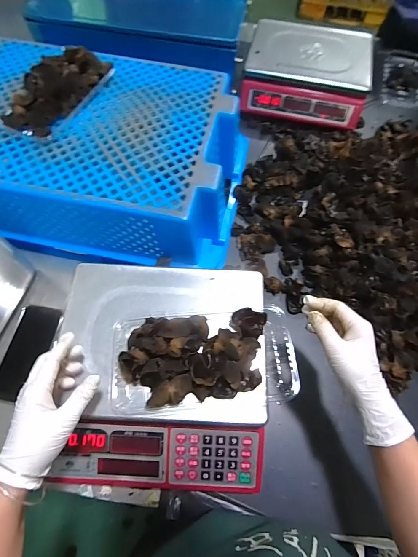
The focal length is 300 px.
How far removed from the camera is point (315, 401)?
48.5 cm

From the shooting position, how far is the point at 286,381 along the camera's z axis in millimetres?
389

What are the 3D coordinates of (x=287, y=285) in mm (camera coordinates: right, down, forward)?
(147, 14, 554)

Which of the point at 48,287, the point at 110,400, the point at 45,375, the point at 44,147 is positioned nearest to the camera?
the point at 45,375

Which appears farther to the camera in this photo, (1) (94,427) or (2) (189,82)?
(2) (189,82)

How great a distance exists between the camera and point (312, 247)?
573 mm

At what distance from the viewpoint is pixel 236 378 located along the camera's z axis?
370 mm

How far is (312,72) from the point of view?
696 millimetres

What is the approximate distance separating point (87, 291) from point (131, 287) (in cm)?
6.4

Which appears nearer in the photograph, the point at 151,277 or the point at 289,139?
the point at 151,277

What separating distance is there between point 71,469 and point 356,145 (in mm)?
802

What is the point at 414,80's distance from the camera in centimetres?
82.1

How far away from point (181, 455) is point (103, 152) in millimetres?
479

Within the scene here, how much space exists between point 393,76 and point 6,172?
1007 millimetres

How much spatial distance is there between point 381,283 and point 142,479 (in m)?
0.485

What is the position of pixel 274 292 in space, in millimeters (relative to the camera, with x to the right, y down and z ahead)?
(125, 26, 561)

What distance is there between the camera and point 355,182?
0.607 meters

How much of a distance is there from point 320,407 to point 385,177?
46.7cm

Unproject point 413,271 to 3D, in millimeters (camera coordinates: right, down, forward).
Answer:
(356, -12, 517)

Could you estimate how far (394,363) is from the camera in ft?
1.605

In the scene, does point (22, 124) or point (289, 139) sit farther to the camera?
point (289, 139)

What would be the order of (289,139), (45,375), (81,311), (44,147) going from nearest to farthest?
(45,375)
(81,311)
(44,147)
(289,139)

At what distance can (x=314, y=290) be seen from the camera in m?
0.567
